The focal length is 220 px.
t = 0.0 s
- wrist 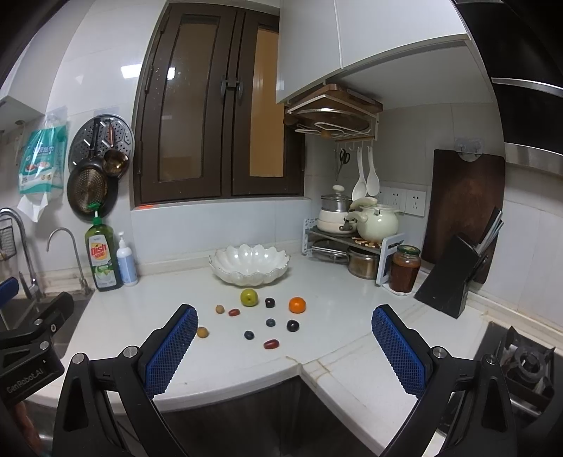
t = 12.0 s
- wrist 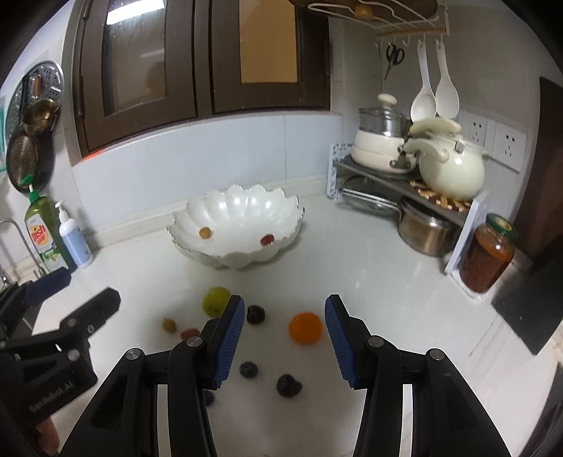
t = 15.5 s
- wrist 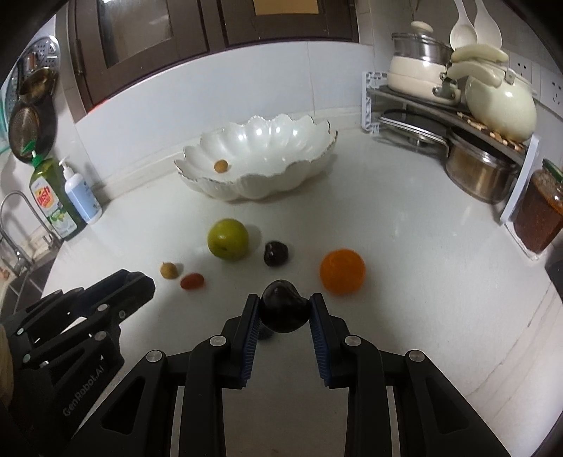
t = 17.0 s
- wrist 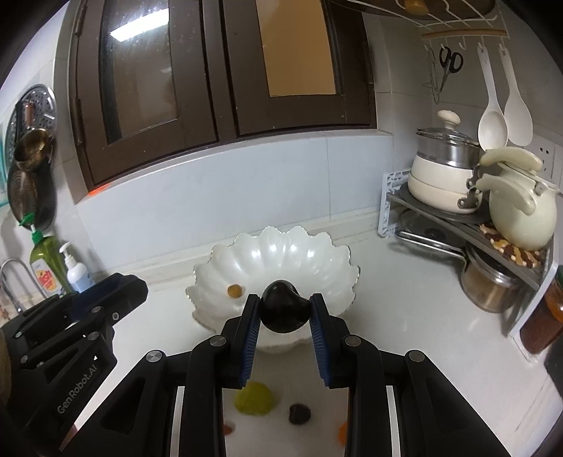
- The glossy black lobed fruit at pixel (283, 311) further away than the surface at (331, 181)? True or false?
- false
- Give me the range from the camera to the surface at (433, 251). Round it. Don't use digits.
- seventeen inches
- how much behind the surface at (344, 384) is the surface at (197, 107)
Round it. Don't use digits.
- twelve inches
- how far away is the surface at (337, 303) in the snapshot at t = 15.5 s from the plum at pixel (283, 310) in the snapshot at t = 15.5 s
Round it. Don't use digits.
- four inches
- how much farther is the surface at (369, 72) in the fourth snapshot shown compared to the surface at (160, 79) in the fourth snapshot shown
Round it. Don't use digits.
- three inches
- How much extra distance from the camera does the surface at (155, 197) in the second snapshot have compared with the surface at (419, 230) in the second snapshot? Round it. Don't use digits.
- three inches
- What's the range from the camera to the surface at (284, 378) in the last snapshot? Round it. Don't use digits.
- ten inches
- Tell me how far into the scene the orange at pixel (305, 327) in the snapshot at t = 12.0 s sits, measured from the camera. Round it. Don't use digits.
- ten inches
